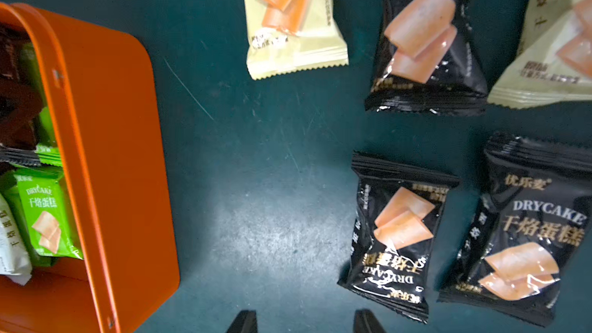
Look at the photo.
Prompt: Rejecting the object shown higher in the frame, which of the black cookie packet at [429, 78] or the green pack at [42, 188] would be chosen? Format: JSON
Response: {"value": "the green pack"}

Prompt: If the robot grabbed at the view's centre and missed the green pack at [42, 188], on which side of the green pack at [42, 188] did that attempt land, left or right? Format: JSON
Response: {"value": "right"}

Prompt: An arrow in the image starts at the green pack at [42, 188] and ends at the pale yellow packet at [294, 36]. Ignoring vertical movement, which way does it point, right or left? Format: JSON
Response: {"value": "right"}

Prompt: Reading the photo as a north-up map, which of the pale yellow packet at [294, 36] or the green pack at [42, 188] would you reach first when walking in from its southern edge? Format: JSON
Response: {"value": "the green pack"}

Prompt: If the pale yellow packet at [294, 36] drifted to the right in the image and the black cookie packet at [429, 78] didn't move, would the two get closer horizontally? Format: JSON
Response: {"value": "yes"}

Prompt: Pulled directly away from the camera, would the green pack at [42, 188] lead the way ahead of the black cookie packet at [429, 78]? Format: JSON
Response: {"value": "yes"}

